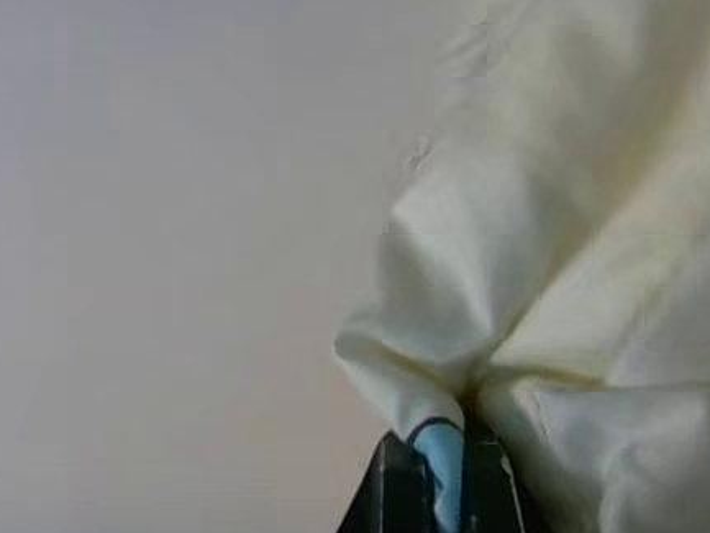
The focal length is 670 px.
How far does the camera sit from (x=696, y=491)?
0.07m

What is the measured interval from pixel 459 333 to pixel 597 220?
26mm

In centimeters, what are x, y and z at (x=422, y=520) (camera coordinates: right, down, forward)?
(0.8, 3.0, 7.7)

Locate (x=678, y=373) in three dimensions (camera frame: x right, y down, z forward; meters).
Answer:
(0.040, 0.013, 0.080)

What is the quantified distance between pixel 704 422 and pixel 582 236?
3.1 cm

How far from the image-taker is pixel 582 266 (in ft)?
0.30

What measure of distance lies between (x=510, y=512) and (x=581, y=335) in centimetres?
2.7

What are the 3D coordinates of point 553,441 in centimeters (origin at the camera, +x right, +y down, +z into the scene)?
(2.5, 2.2, 8.4)

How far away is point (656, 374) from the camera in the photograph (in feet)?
0.27

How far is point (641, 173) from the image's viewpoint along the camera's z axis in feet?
0.30

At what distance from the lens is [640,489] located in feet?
0.24

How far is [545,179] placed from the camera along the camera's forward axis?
0.10m

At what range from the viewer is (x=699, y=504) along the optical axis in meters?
0.07

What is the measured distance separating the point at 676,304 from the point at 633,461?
0.02m

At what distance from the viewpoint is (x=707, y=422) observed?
73 millimetres

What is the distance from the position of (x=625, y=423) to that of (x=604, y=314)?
0.052 ft

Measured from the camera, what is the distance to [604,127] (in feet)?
0.31
